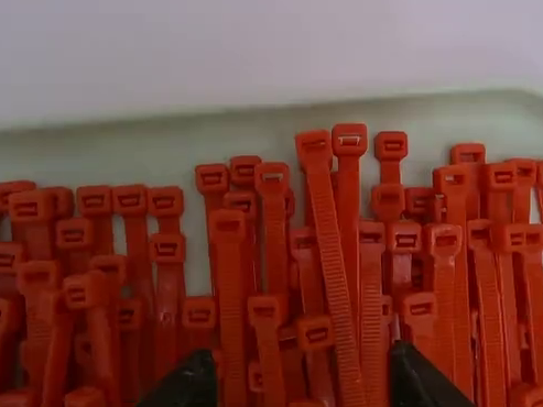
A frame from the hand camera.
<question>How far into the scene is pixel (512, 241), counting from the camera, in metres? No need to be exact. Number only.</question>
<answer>0.12</answer>
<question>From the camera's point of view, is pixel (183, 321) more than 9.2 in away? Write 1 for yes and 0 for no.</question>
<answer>0</answer>
